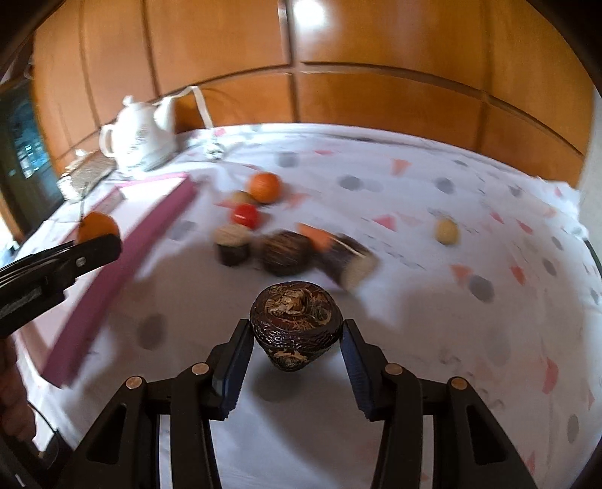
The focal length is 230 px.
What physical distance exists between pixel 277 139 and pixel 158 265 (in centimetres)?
34.4

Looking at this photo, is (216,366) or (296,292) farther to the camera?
(296,292)

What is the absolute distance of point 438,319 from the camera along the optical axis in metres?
0.146

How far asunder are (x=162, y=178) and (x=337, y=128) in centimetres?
32.8

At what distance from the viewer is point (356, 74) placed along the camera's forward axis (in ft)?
1.034

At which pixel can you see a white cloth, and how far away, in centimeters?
(452, 339), 13.3 centimeters

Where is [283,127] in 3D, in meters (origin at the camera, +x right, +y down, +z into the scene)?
(-0.025, -0.271, 0.409)

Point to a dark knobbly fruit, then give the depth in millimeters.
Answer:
(296,320), 107 millimeters

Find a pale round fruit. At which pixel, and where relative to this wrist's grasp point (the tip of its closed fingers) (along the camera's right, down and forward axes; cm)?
[243, 198], offset (-5.7, -10.6, 10.9)

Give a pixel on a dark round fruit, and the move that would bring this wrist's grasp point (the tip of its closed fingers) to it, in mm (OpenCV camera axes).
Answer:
(284, 252), offset (-9, -44, 45)

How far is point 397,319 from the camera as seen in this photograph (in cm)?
15.0

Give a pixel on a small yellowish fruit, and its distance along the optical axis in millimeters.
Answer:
(447, 231), 192 millimeters

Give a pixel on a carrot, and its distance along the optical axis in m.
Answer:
(316, 233), 0.196 m

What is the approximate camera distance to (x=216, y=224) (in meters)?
0.234

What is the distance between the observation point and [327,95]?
36.3cm

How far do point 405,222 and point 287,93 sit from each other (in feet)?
1.186

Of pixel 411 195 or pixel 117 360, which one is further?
pixel 411 195

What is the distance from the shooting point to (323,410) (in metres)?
0.111

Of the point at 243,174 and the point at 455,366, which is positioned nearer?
the point at 455,366

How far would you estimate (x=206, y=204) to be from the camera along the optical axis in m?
0.263

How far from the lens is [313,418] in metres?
0.108

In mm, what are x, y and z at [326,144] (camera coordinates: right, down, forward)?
(55, -208, 369)

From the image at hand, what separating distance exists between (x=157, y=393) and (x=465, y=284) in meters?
0.226
